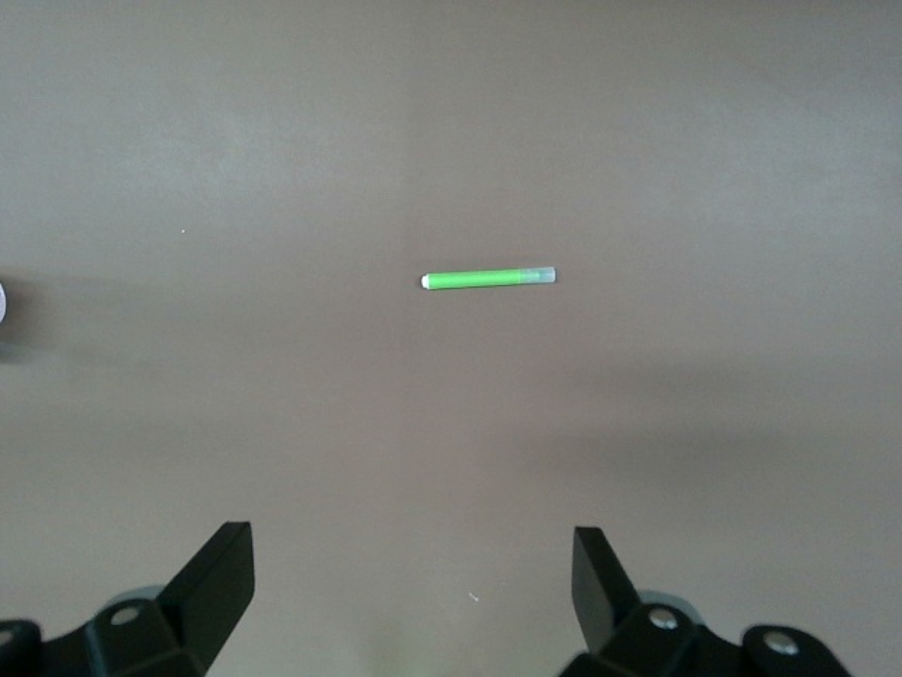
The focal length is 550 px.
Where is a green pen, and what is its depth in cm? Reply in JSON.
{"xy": [515, 275], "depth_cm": 54.9}
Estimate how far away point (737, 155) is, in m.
0.53
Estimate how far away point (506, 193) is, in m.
0.54
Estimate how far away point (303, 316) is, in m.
0.56
